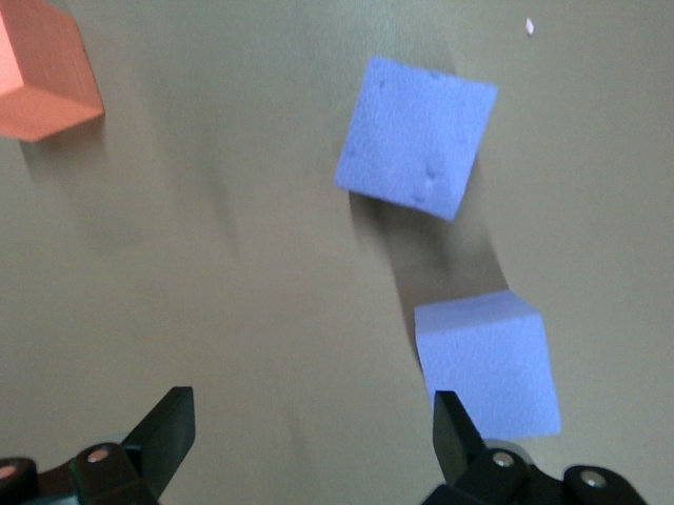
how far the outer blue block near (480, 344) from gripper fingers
Approximately 8 cm.

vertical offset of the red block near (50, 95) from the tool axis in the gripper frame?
It's 15 cm up.

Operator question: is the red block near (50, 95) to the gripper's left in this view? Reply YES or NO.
YES.

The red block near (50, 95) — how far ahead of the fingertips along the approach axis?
8 cm ahead.

